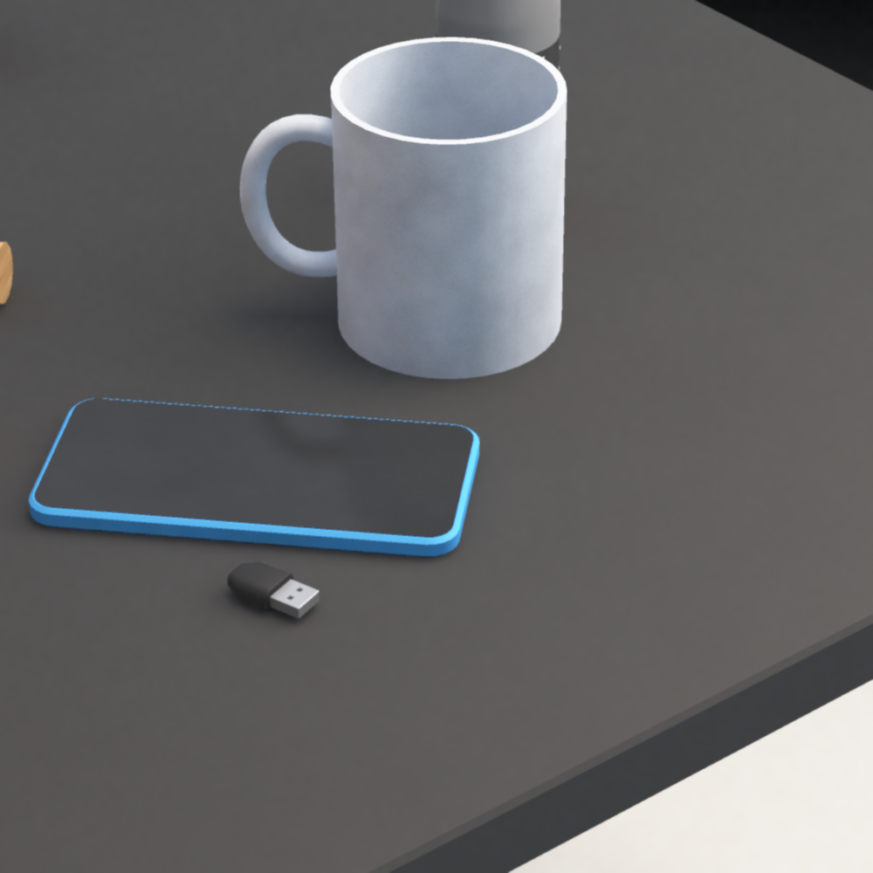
camera to the phone near [258, 477] distance pls -> About 95 cm.
camera to the mug near [436, 209] distance pls -> About 97 cm.
camera to the USB stick near [271, 588] distance pls -> About 89 cm.
camera to the spot at [365, 87] distance pls -> About 102 cm.
